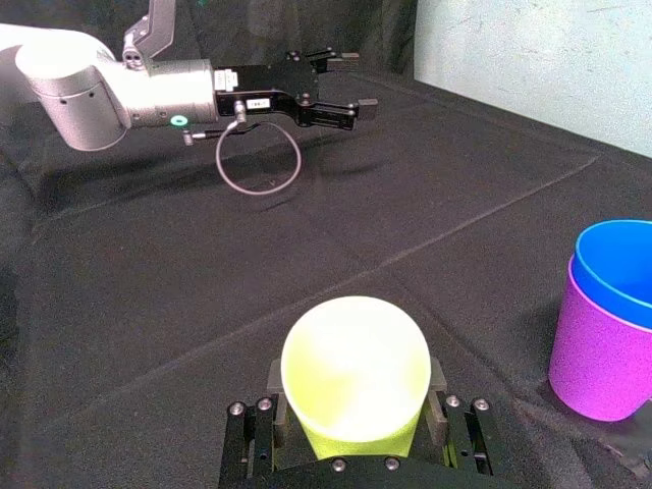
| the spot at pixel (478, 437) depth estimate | 14.6 cm |
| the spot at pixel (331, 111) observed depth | 36.8 cm |
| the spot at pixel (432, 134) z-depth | 51.9 cm |
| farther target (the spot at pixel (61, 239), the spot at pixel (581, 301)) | the spot at pixel (61, 239) |
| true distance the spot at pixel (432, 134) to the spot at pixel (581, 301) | 38.0 cm |
